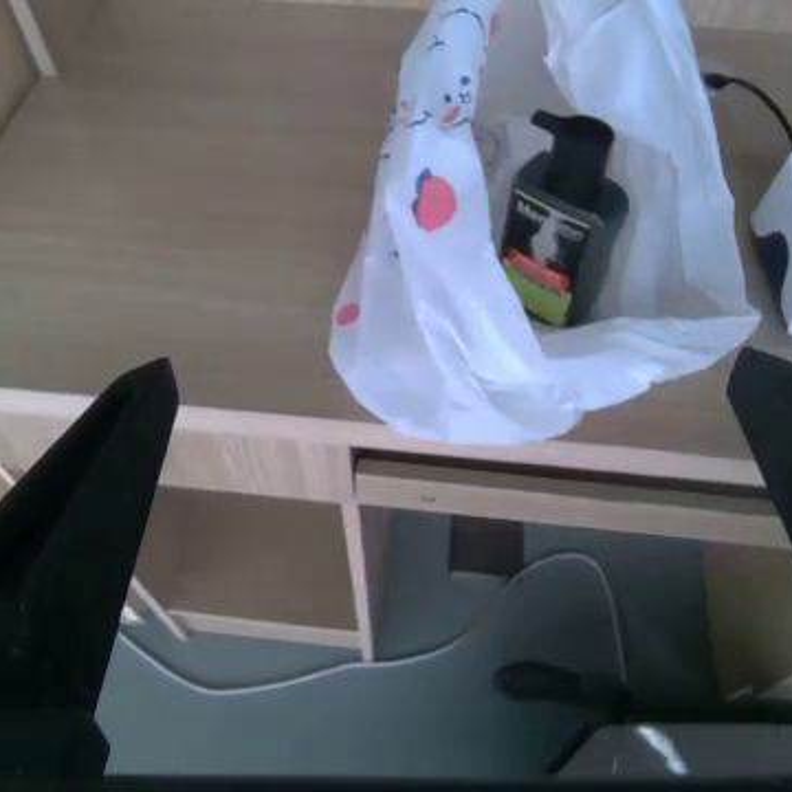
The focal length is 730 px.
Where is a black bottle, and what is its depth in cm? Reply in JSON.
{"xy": [566, 212], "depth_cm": 41.3}
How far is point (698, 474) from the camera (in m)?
0.448
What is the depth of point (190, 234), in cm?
53.6
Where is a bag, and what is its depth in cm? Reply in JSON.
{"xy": [467, 375], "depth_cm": 37.6}
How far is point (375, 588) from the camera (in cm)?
90.5
